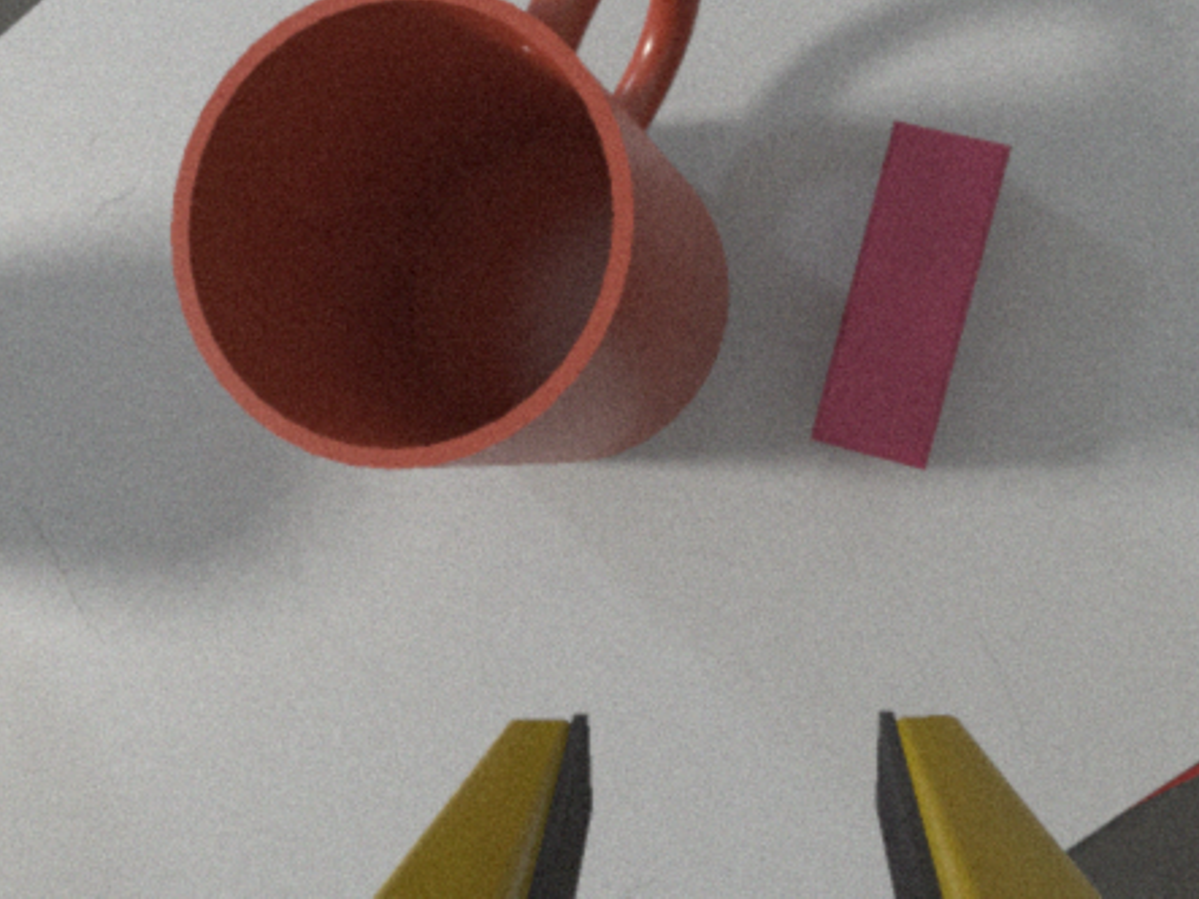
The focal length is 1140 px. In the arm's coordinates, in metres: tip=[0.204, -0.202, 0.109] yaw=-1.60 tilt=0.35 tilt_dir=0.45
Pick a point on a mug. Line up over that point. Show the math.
Mug: pixel (456, 220)
Where the gripper would land: (840, 583)
Error right in the image ≈ -0.084 m
Error up in the image ≈ 0.081 m
Image right, in the arm's axes = (cos(yaw), sin(yaw)) = (cos(-1.60), sin(-1.60)) = (-0.029, -1.000)
Image up, in the arm's axes = (-sin(yaw), cos(yaw)) = (1.000, -0.029)
Move = error right × image right + error up × image up = -0.084 × (-0.029, -1.000) + 0.081 × (1.000, -0.029) = (0.083, 0.082) m
New position = tip + move = (0.204, -0.202) + (0.083, 0.082) = (0.287, -0.120) m
Length of the move = √(0.083² + 0.082²) = 0.117 m
Lined up before the move (within 0.02 m)? 0.117 ≥ 0.02, so no
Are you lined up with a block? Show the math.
Block: pixel (910, 293)
Where the gripper would land: (840, 583)
Error right in the image ≈ 0.016 m
Error up in the image ≈ 0.058 m
Image right, in the arm's axes = (cos(yaw), sin(yaw)) = (cos(-1.60), sin(-1.60)) = (-0.029, -1.000)
Image up, in the arm's axes = (-sin(yaw), cos(yaw)) = (1.000, -0.029)
Move = error right × image right + error up × image up = 0.016 × (-0.029, -1.000) + 0.058 × (1.000, -0.029) = (0.058, -0.018) m
New position = tip + move = (0.204, -0.202) + (0.058, -0.018) = (0.262, -0.220) m
Length of the move = √(0.058² + (-0.018)²) = 0.061 m
Lined up (within 0.02 m)? 0.061 ≥ 0.02, so no
